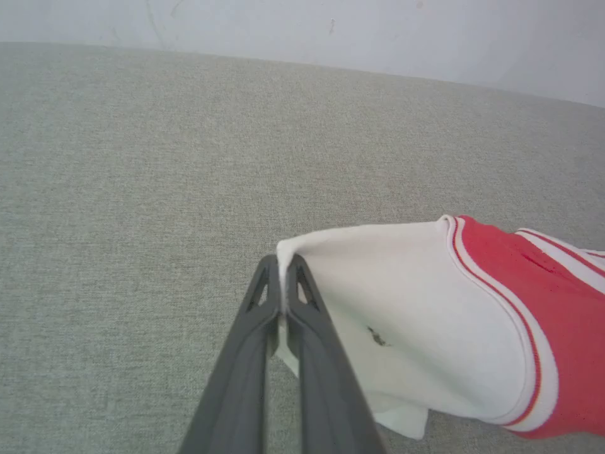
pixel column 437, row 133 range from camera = 0.297 meters
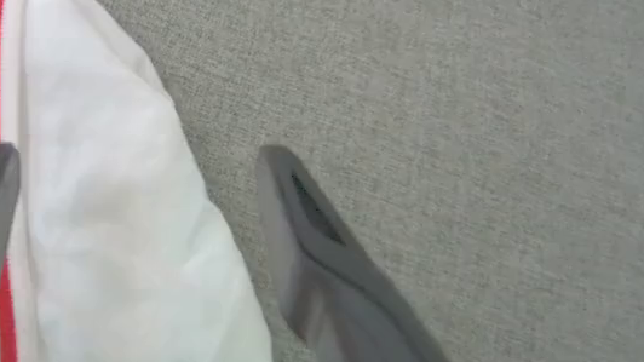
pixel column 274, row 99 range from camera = 0.184 meters
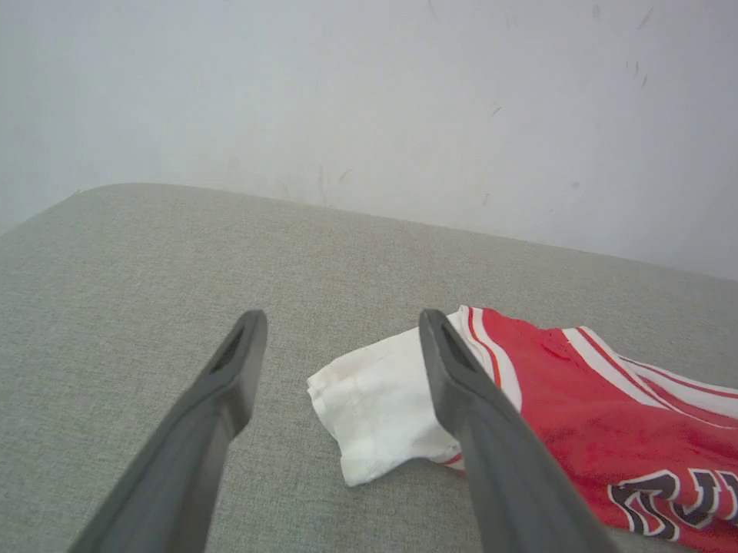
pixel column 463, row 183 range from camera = 0.601 meters
